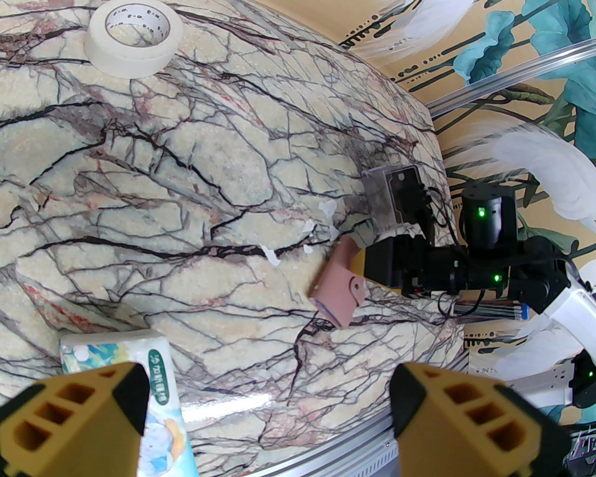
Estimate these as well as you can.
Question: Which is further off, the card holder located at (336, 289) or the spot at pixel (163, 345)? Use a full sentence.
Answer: Ranking the card holder located at (336, 289) and the spot at pixel (163, 345) by depth, the farther comes out as the card holder located at (336, 289).

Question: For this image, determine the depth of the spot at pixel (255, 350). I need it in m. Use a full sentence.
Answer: The range from the camera to the spot at pixel (255, 350) is 0.317 m.

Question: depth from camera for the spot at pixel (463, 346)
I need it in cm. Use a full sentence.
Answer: Measured from the camera, the spot at pixel (463, 346) is 66.0 cm away.

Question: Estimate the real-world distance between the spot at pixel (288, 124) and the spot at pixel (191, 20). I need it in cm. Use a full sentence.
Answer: The distance separating the spot at pixel (288, 124) and the spot at pixel (191, 20) is roughly 21.0 cm.

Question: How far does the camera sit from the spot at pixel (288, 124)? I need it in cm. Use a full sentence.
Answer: Relative to the camera, the spot at pixel (288, 124) sits at a depth of 41.3 cm.

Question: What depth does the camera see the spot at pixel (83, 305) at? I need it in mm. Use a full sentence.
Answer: The spot at pixel (83, 305) is at a depth of 227 mm.

